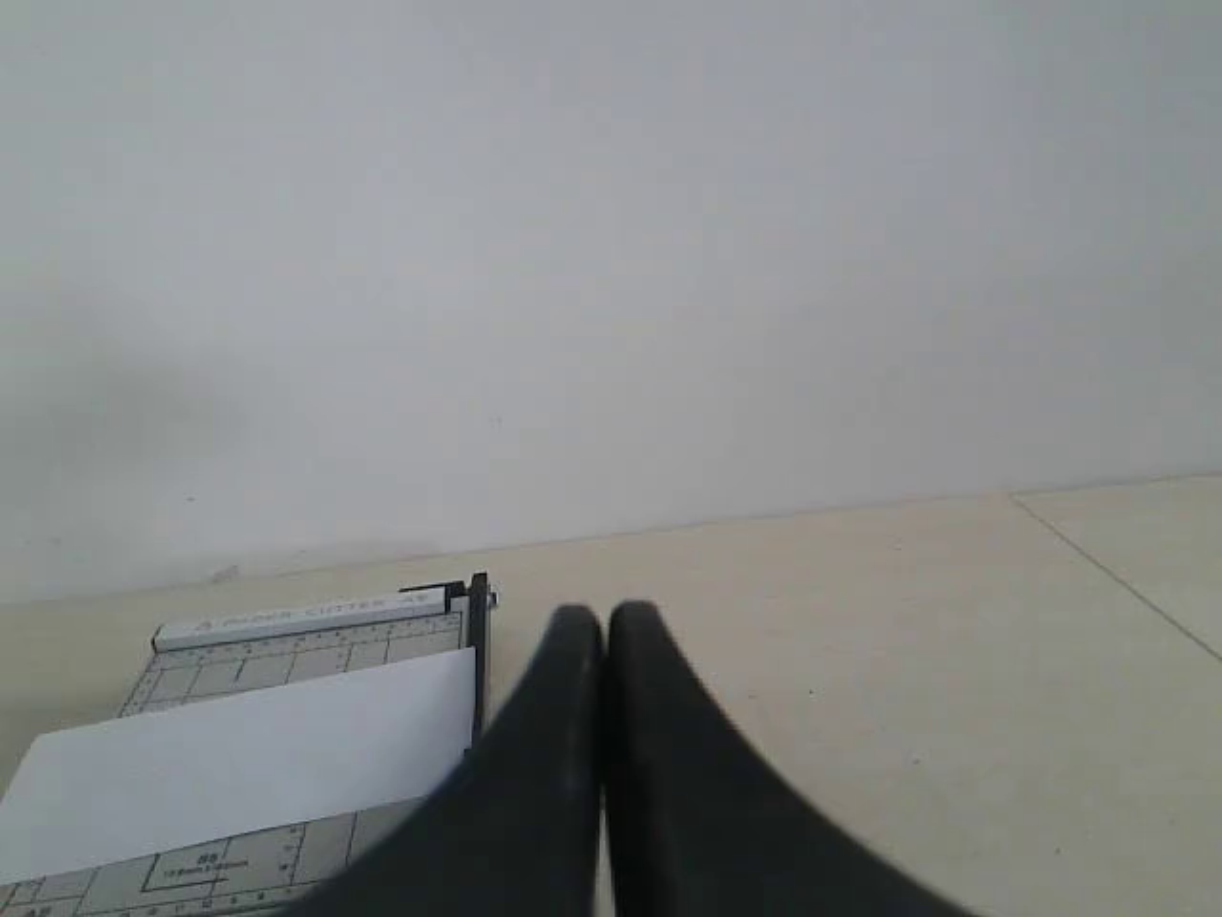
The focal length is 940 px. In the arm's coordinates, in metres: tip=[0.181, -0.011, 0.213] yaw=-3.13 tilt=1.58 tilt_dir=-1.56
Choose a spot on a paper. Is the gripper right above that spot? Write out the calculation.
Paper: pixel (239, 765)
Where the gripper would land: below the image
Offset right in the image ≈ -0.179 m
Offset up in the image ≈ 0.252 m
Image right, in the arm's axes = (cos(yaw), sin(yaw)) = (cos(-3.13), sin(-3.13)) = (-1.000, -0.012)
Image up, in the arm's axes = (-sin(yaw), cos(yaw)) = (0.012, -1.000)
Move = offset right · image right + offset up · image up = -0.179 · (-1.000, -0.012) + 0.252 · (0.012, -1.000) = (0.182, -0.250) m
Target = tip + move = (0.181, -0.011) + (0.182, -0.250) = (0.363, -0.261) m
Distance to move = √(0.182² + (-0.250)²) = 0.309 m
Lined up (within 0.02 m)? 0.309 ≥ 0.02, so no
